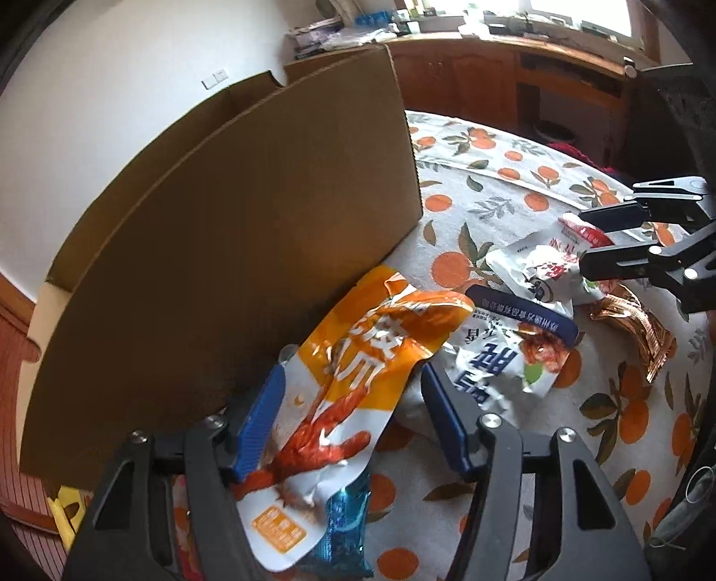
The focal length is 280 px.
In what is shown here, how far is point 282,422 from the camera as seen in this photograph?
11.3cm

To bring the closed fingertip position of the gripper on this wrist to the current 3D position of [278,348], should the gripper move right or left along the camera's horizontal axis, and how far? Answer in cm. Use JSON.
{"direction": "left", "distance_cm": 4.3}

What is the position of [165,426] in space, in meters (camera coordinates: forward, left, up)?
(0.107, 0.100, -0.069)

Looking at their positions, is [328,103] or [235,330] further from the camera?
[235,330]

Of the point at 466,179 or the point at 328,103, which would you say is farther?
the point at 466,179

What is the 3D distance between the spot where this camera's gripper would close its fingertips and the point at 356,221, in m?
0.074

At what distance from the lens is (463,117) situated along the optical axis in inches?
43.23

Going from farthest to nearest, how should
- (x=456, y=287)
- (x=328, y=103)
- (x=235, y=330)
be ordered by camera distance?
(x=456, y=287) → (x=235, y=330) → (x=328, y=103)

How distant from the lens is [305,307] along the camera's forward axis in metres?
0.145

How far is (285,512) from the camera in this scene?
0.273ft

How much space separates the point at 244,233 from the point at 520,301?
0.130 metres

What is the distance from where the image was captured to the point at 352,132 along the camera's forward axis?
0.104 m

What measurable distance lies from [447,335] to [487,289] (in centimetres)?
3.5

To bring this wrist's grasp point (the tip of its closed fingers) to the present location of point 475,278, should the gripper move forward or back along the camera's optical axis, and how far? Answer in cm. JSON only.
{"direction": "forward", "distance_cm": 2.1}

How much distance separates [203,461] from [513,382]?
0.118 m

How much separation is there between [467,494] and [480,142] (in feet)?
0.931

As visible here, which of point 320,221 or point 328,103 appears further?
point 320,221

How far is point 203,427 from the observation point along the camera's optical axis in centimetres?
6.8

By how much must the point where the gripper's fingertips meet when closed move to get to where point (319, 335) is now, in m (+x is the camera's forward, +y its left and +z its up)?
(0.007, 0.018, 0.015)

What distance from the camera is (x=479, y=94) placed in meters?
0.917

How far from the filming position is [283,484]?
0.302ft

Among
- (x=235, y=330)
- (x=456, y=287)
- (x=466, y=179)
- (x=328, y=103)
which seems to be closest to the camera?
(x=328, y=103)

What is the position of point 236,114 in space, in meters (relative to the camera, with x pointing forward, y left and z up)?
(0.235, 0.133, 0.202)

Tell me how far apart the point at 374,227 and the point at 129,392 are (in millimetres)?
151

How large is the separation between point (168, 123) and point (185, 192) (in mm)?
1886

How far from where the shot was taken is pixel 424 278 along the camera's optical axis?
16.2 centimetres

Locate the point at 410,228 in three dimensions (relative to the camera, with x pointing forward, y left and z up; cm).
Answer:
(18.0, -3.7, 4.6)
